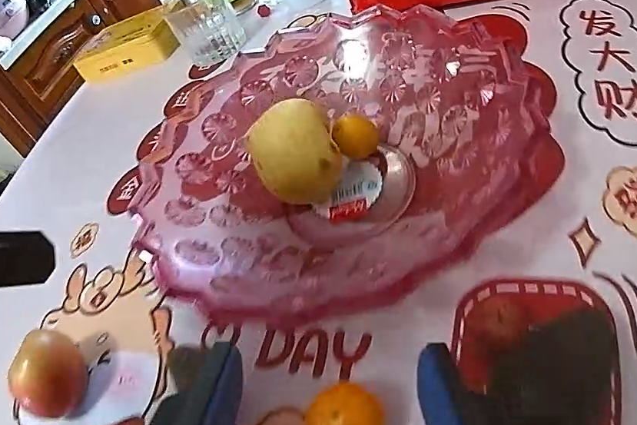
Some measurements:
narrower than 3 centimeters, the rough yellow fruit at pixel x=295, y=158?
No
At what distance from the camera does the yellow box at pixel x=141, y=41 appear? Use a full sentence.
From the viewpoint of this photo, the yellow box at pixel x=141, y=41 is 58 centimeters away.
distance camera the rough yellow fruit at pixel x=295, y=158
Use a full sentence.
The depth of the rough yellow fruit at pixel x=295, y=158 is 30 centimeters.
